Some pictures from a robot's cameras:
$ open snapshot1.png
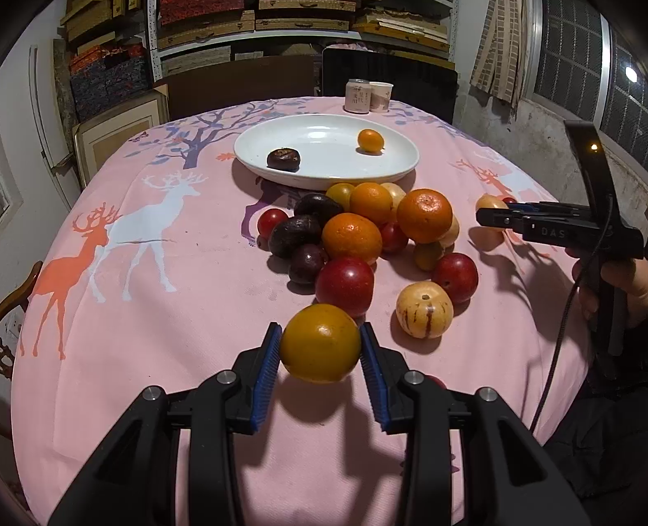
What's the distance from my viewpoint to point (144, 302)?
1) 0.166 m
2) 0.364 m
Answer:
1) 0.166 m
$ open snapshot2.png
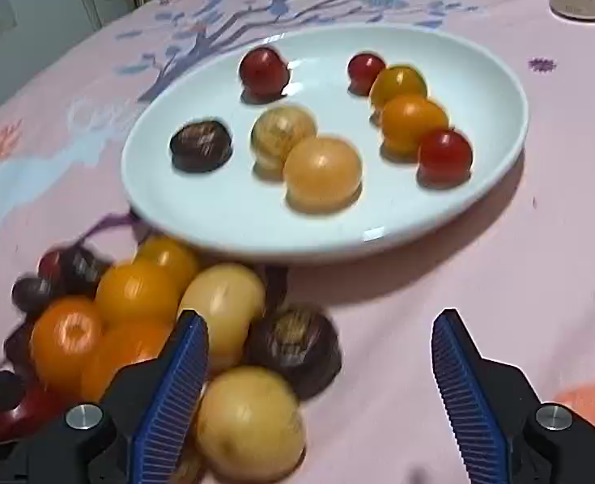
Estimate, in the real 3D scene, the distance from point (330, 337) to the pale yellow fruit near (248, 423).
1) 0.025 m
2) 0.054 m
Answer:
2) 0.054 m
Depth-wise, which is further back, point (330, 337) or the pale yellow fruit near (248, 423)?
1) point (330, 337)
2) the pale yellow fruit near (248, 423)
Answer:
1) point (330, 337)
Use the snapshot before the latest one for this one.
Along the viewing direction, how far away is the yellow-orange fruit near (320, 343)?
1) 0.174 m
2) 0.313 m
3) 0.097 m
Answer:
3) 0.097 m
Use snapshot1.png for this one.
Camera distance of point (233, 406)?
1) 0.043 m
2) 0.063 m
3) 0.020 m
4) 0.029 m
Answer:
2) 0.063 m
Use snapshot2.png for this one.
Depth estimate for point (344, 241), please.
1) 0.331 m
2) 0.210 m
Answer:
2) 0.210 m
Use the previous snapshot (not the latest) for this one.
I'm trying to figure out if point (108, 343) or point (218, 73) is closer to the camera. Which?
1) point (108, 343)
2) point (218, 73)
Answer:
1) point (108, 343)
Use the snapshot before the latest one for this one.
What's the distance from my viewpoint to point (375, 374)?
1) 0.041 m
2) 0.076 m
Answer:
2) 0.076 m
